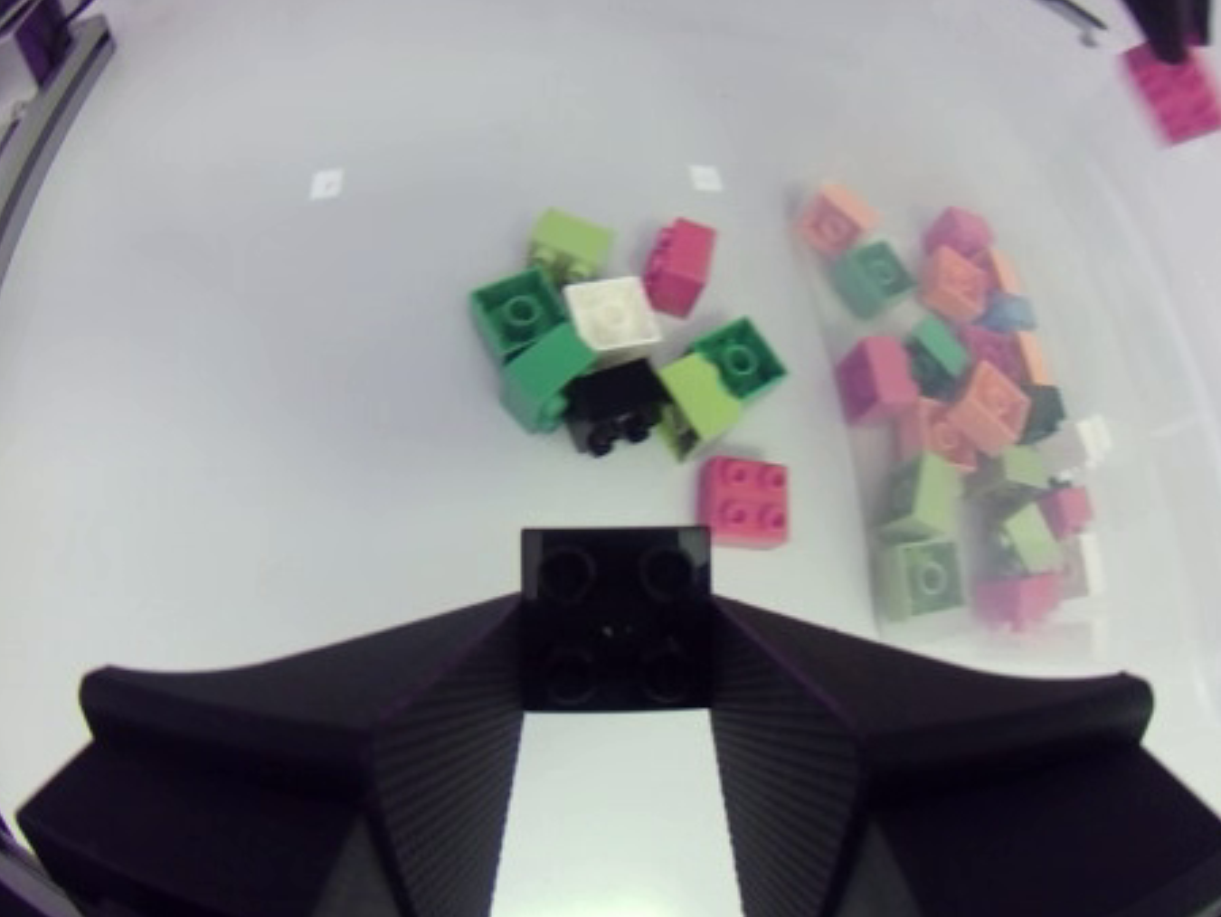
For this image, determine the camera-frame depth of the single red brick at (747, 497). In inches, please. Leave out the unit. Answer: 9.1
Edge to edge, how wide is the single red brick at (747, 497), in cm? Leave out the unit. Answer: 3.6
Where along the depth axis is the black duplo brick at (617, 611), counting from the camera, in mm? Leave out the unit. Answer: 96
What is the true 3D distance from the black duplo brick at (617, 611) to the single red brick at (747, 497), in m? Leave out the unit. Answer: 0.144
